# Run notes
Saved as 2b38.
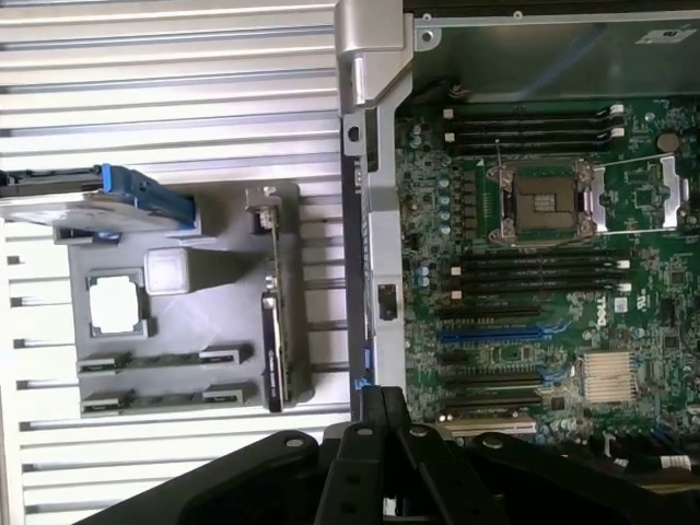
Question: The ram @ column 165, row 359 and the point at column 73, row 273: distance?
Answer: approx. 11.8 cm

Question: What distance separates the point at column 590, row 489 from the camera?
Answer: approx. 8.3 cm

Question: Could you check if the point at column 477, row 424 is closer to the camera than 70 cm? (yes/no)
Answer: yes

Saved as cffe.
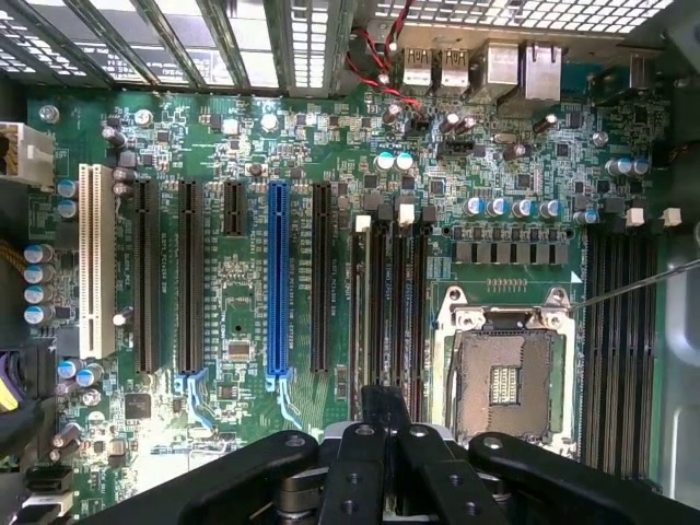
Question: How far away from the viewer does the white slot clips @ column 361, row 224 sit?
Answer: approx. 19.7 cm

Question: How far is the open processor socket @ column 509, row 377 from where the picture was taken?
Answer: approx. 22.1 cm

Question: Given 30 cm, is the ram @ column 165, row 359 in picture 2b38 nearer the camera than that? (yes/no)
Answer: no

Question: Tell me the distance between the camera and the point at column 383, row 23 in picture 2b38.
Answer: approx. 23.4 cm

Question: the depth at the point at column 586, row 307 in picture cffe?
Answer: approx. 22.6 cm

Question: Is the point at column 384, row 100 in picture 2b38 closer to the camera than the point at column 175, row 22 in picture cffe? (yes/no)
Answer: no

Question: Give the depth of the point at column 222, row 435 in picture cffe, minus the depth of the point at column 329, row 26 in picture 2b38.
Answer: -19.4 cm

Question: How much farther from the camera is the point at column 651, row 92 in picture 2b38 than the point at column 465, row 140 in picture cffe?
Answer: 15.8 cm

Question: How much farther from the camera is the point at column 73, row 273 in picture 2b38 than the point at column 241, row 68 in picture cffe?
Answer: 21.9 cm

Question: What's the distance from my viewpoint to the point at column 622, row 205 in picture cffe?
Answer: approx. 22.2 cm

